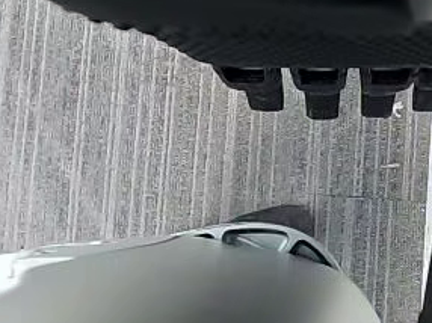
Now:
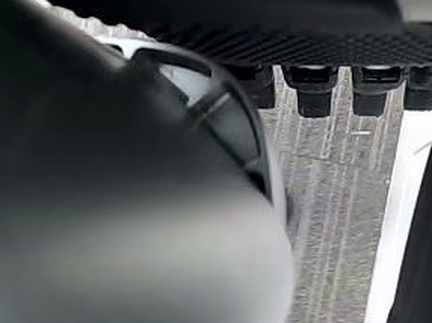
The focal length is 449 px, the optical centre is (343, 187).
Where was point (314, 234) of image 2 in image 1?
[358, 271]
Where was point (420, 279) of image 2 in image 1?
on the gripper
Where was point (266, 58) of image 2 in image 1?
on the gripper
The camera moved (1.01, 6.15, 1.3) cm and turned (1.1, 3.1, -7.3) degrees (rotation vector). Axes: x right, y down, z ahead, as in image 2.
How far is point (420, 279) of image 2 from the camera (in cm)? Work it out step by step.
In image 1: it moves with the camera, so can't triangulate
Depth ≈ 6.7 cm
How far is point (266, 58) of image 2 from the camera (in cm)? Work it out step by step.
In image 1: it moves with the camera, so can't triangulate
Depth ≈ 8.8 cm
